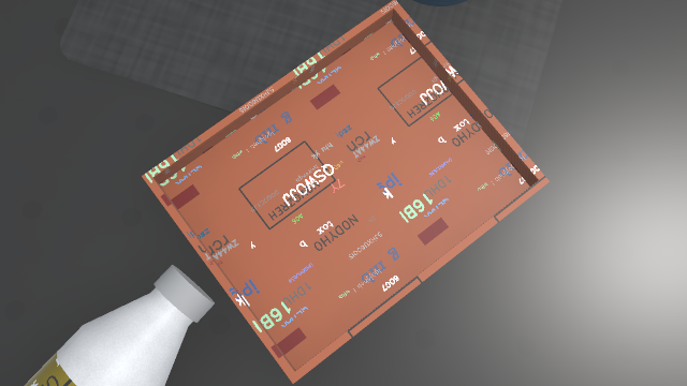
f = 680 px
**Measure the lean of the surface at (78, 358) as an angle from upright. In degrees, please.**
65

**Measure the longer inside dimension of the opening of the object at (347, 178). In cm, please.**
16.7

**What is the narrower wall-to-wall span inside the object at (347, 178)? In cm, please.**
12.8

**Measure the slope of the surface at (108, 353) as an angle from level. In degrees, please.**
22

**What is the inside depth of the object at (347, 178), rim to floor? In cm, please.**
1.6

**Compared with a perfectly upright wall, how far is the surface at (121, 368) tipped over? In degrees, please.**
64

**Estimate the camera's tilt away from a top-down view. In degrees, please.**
12

